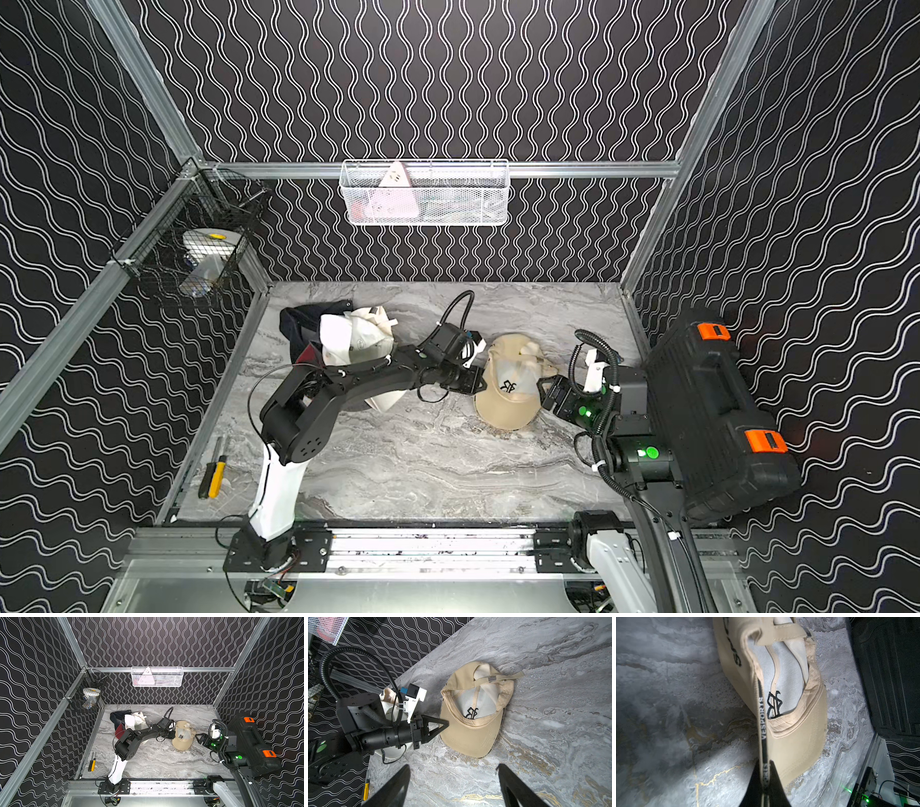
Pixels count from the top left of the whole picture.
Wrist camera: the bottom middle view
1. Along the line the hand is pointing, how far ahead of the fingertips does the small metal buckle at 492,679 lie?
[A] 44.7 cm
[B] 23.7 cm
B
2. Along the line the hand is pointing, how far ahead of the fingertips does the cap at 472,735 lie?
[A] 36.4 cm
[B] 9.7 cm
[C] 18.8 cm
C
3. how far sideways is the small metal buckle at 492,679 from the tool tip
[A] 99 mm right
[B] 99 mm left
A
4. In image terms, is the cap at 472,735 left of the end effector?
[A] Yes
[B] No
B
